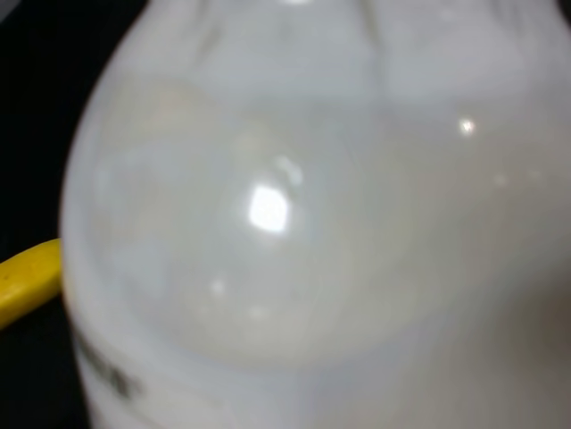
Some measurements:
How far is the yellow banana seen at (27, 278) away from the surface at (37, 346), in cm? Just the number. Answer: 4.2
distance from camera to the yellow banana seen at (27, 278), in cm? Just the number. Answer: 33.8
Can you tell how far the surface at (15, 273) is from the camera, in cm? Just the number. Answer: 33.8
